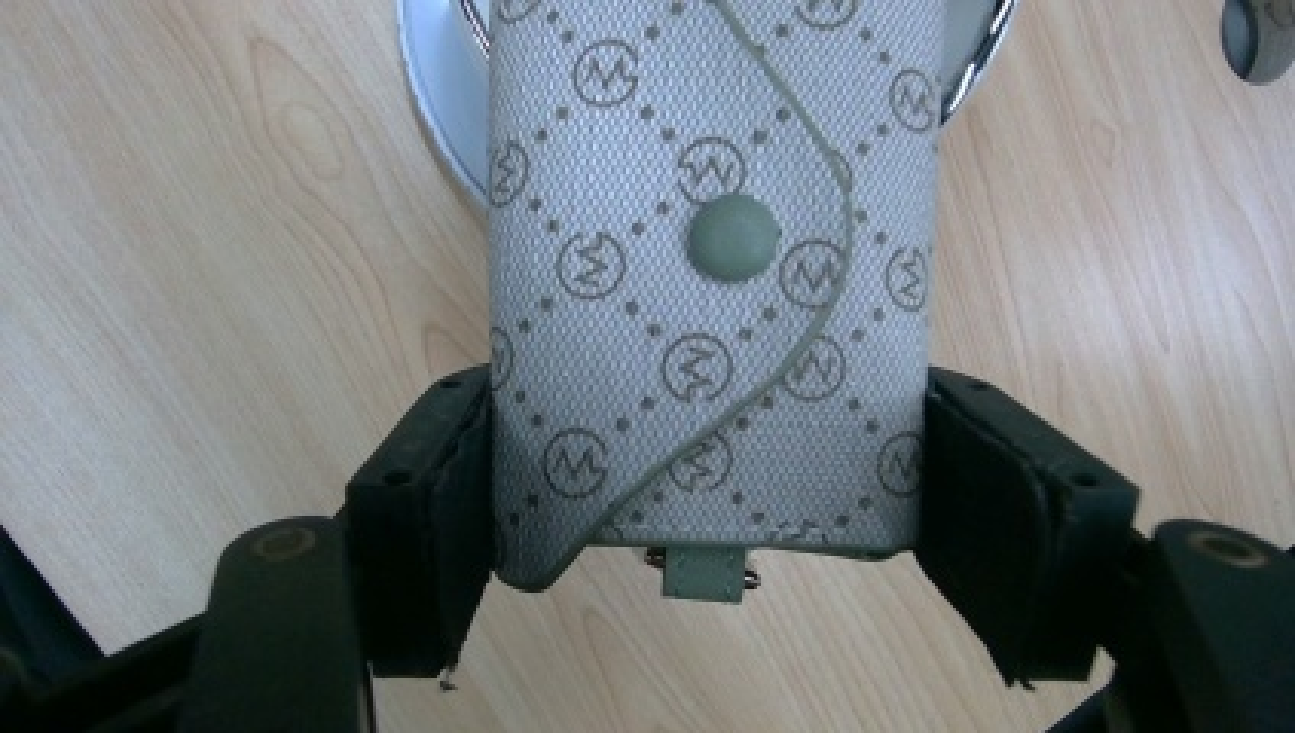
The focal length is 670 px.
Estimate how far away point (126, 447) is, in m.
0.199
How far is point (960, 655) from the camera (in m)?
0.294
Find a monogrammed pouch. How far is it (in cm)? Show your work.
Pixel: (710, 276)
Edge pixels: (493, 294), (926, 294)
Span in pixels = 926 - 493 = 433 px
Actual span ≈ 5.4 cm
Distance from the camera = focal length · actual span / span in pixels = 670 · 5.4 / 433 = 8.4 cm
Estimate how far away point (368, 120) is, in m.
0.206
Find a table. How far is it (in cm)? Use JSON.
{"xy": [187, 230], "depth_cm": 19.7}
